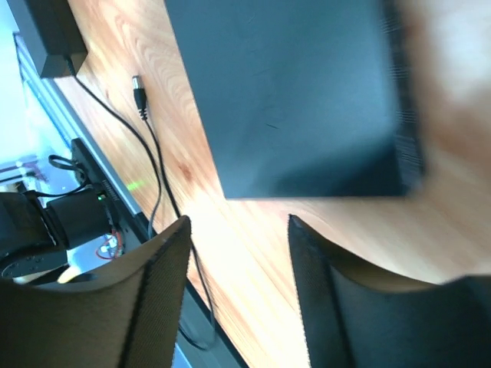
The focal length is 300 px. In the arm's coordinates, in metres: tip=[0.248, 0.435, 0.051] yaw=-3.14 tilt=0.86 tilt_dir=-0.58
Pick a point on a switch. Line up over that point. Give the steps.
Switch: at (299, 100)
Spot straight below the gripper: (284, 198)
Error right in the picture ~ 0.023 m
Error up in the picture ~ 0.062 m
Picture right, in the arm's axes = (cos(yaw), sin(yaw)) = (cos(-3.14), sin(-3.14)) = (-1.000, -0.002)
Picture up, in the arm's axes = (-sin(yaw), cos(yaw)) = (0.002, -1.000)
Move = error right * picture right + error up * picture up = 0.023 * (-1.000, -0.002) + 0.062 * (0.002, -1.000) = (-0.023, -0.062) m
Goal = tip + move = (0.248, 0.435) + (-0.023, -0.062) = (0.225, 0.373) m
Length of the move = sqrt((-0.023)**2 + (-0.062)**2) = 0.066 m
Lined up before moving (within 0.02 m)? 0.066 >= 0.02, so no
